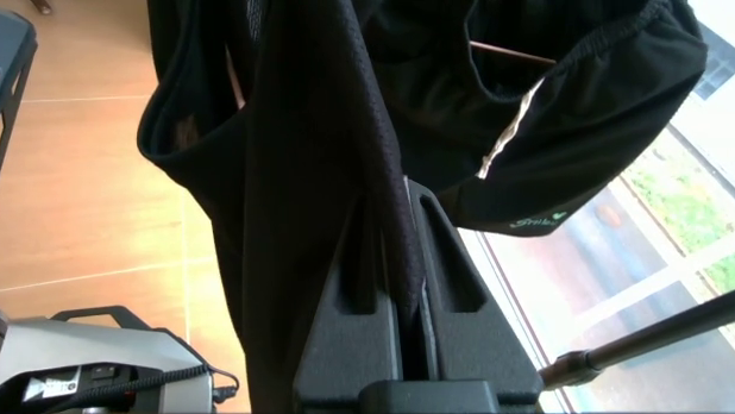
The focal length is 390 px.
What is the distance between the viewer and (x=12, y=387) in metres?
0.782

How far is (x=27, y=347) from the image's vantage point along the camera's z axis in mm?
814

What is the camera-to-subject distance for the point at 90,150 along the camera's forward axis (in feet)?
4.778

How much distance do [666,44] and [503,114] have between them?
0.162m

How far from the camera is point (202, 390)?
0.839 metres

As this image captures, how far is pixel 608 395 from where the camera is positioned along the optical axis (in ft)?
3.637

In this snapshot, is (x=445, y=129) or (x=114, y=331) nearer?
(x=445, y=129)

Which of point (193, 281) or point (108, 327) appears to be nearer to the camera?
point (108, 327)

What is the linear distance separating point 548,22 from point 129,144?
1573mm

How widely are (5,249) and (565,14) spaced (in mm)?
1594

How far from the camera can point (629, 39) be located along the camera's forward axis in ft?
1.245

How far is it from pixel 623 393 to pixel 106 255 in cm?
162.1

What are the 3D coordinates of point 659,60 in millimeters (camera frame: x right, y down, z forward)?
(292, -147, 383)

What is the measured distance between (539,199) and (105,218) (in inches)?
54.36

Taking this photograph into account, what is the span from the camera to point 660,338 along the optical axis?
0.317 metres

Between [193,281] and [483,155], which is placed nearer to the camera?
[483,155]

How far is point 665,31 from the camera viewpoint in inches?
14.73

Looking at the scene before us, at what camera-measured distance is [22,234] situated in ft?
3.974

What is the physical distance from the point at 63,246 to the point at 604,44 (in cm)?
151.4

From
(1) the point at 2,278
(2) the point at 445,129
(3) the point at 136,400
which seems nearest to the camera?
(2) the point at 445,129

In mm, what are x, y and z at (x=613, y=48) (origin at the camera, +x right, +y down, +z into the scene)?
(246, -159, 385)

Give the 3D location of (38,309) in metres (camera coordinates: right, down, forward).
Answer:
(-0.967, 0.303, 1.095)

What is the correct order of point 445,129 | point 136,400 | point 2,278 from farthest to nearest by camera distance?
point 2,278, point 136,400, point 445,129
